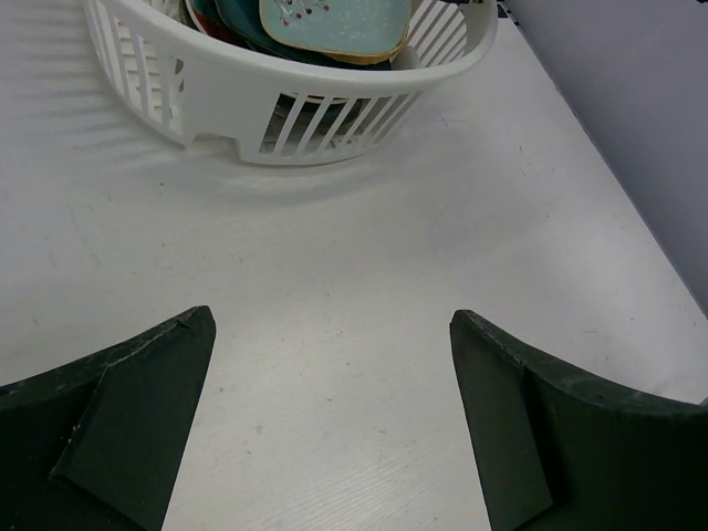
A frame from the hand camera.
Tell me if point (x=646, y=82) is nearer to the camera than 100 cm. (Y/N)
Y
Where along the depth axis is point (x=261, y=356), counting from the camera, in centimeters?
Point (x=261, y=356) sits about 38.2 cm away.
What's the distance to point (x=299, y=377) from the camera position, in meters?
Approximately 0.386 m.
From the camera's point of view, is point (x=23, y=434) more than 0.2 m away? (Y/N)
N
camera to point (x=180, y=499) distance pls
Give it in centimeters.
Maybe 32.0 cm.
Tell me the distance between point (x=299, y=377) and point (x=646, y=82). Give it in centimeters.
I get 69.7 cm.
